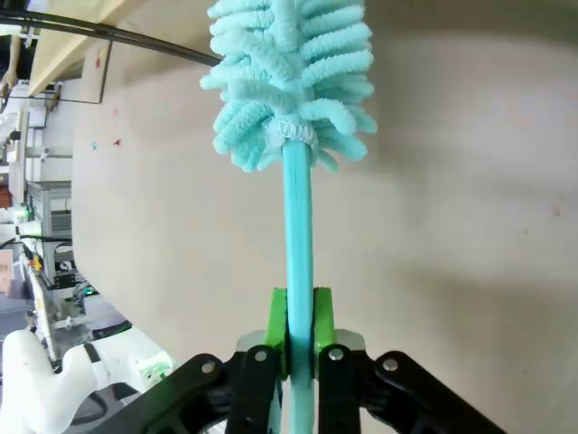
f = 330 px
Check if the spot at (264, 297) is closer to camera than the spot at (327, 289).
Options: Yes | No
No
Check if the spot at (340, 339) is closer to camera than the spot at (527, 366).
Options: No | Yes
Yes
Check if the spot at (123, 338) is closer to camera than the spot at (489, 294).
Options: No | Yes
No
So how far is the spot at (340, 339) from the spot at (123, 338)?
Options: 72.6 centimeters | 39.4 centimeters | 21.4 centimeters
72.6 centimeters
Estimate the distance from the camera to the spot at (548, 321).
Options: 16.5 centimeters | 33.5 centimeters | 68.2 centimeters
16.5 centimeters
